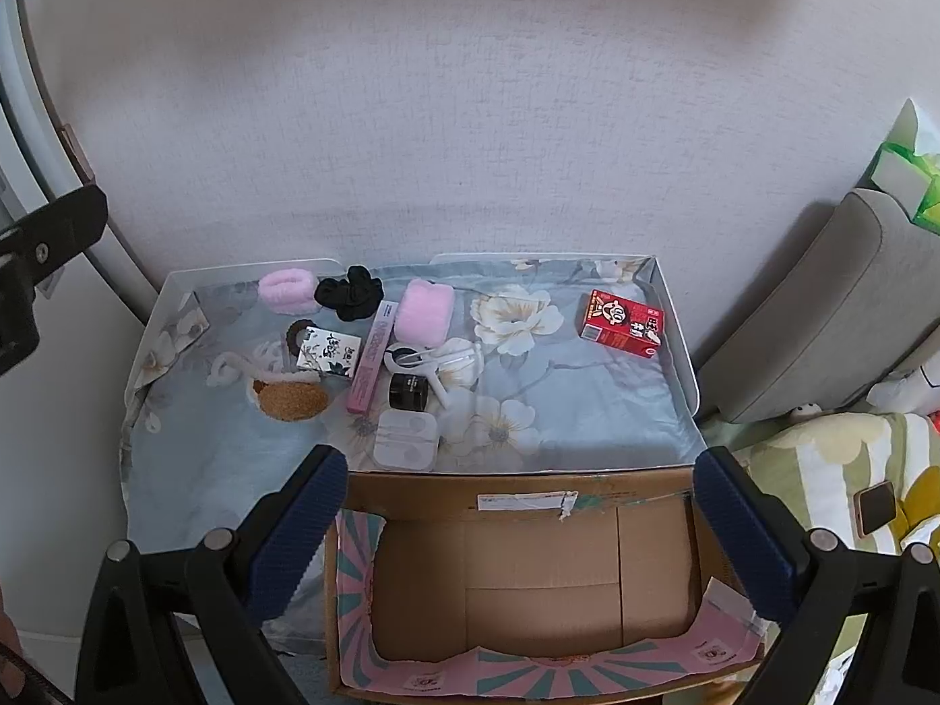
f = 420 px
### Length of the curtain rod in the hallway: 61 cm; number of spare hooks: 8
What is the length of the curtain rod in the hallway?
61 cm

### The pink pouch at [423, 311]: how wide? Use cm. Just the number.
5.9

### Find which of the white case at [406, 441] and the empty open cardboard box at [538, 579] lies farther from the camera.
white case

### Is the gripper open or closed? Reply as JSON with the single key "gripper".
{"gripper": "open"}

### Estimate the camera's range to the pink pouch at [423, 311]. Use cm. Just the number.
43.9

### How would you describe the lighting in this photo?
Soft and somewhat dim indoor light

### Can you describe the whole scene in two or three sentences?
A surface covered with a pale blue floral cloth stands against a light textured wall and holds small items, including fuzzy accessories, a long pink box and a red box. In front of it is an open, empty cardboard box with pink and teal striped flaps. A grey padded piece of furniture and a green and white striped fabric are on the right.

